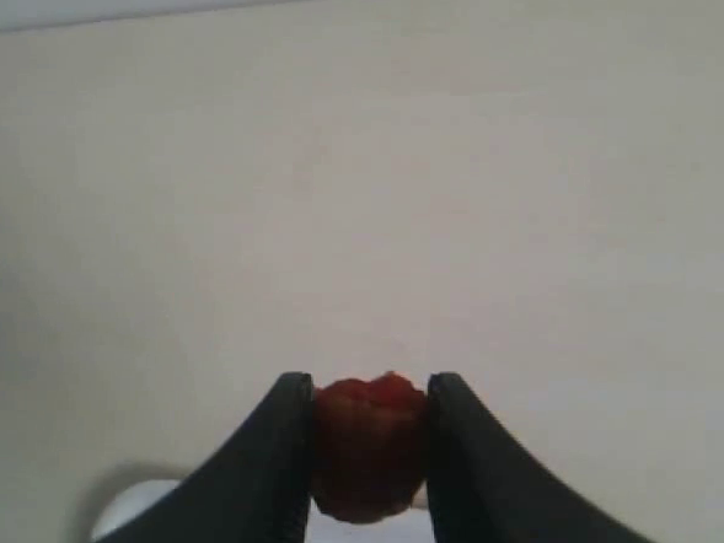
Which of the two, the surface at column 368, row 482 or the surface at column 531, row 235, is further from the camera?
surface at column 531, row 235
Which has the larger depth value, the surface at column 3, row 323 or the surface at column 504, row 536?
surface at column 3, row 323
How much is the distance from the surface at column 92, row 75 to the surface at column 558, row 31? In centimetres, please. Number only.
22.7
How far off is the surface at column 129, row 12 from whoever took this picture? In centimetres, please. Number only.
29.8
